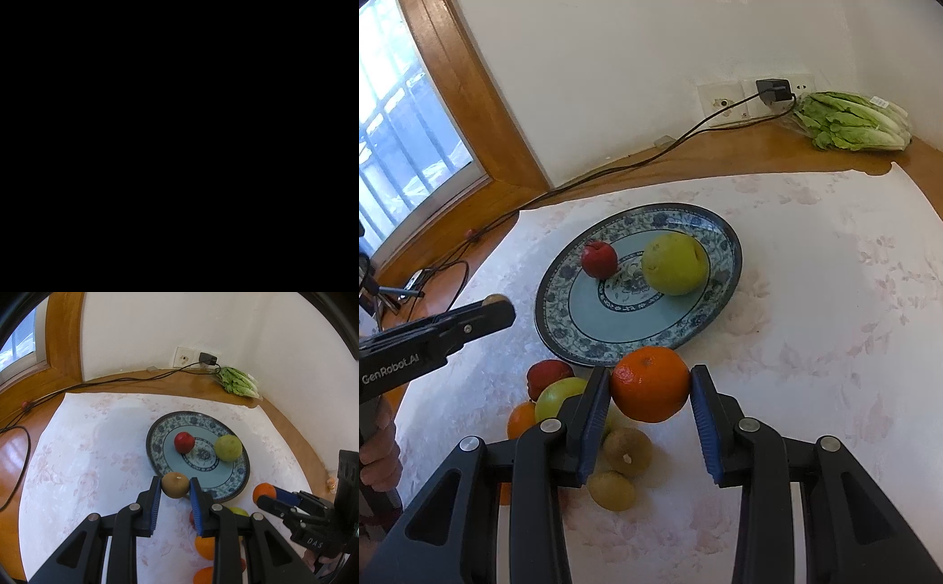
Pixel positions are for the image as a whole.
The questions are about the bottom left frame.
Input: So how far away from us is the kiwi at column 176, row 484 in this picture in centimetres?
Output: 11.3 cm
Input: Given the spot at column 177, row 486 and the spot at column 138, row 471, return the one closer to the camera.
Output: the spot at column 177, row 486
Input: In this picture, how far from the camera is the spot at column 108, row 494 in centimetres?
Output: 15.1 cm
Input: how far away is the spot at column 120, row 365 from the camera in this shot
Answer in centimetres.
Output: 35.9 cm
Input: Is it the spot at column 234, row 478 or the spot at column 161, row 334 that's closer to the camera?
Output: the spot at column 234, row 478
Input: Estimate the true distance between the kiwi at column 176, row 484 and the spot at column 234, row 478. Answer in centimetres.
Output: 13.0 cm
